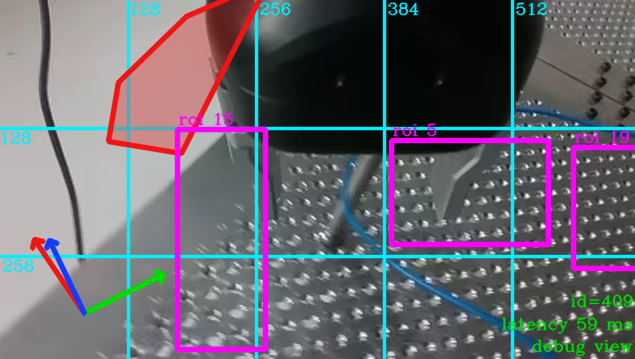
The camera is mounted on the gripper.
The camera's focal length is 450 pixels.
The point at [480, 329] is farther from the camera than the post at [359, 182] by 4.8 cm.
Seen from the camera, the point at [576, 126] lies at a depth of 43.6 cm.
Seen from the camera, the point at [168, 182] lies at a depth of 31.0 cm.
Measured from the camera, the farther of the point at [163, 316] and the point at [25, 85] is the point at [25, 85].
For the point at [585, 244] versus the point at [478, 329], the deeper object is the point at [585, 244].
